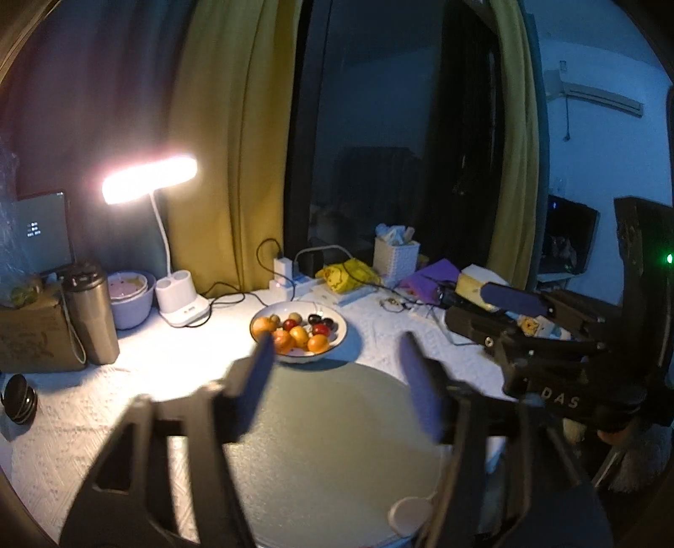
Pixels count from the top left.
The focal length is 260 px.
- Is pixel (323,151) more distant from the camera than 60 in?
- no
- Is pixel (178,239) more distant from the camera than 8 in?
- yes
- Is the round grey mat at (337,443) more distant from the camera than 20 in?
- no
- Is pixel (442,286) more distant from the camera than 15 in?
- yes
- Is pixel (165,280) more distant from the camera than 30 in?
- no
- Is pixel (502,269) more distant from the camera than 70 in?
- no
- closer one? pixel (524,418) / pixel (276,476)
- pixel (524,418)
- How much distance lies between the round grey mat at (337,443) and pixel (178,239), point to point? A rough figure will do.
- about 19 in
